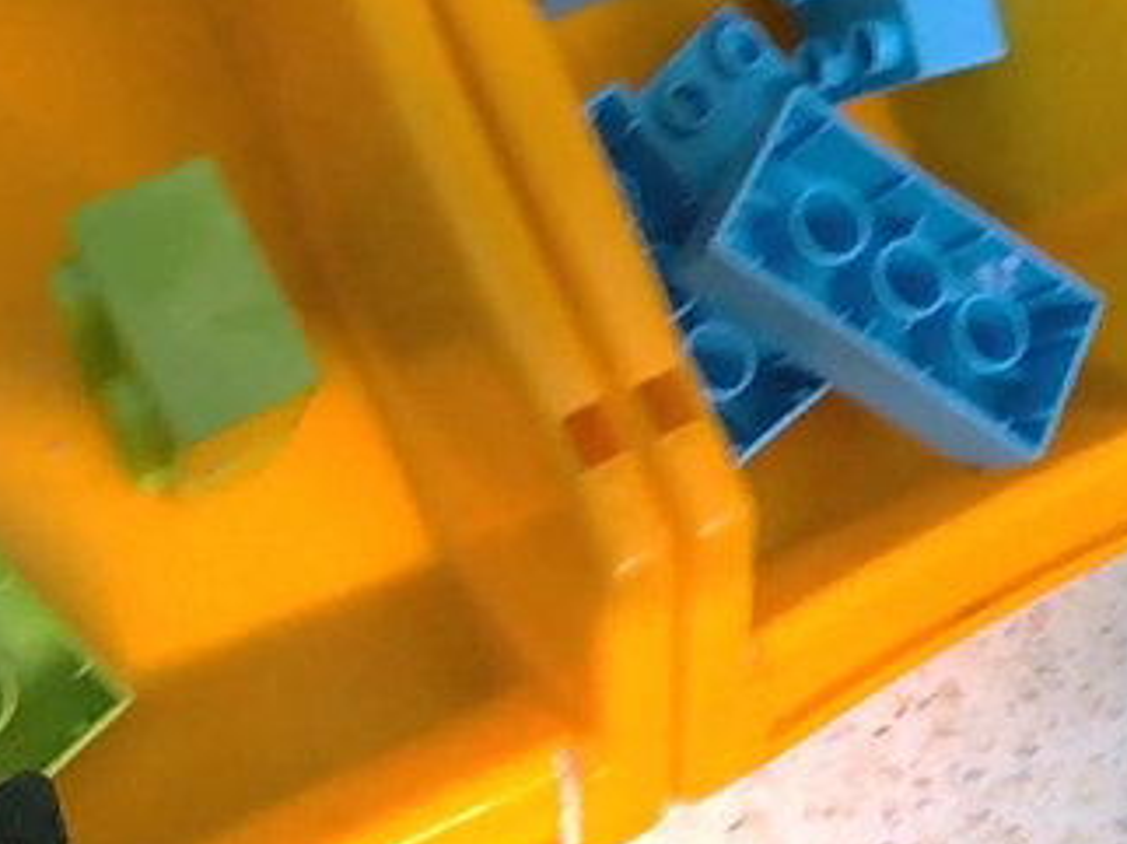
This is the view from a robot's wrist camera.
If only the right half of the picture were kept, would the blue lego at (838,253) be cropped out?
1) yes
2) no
2

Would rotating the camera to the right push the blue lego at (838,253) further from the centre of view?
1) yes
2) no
2

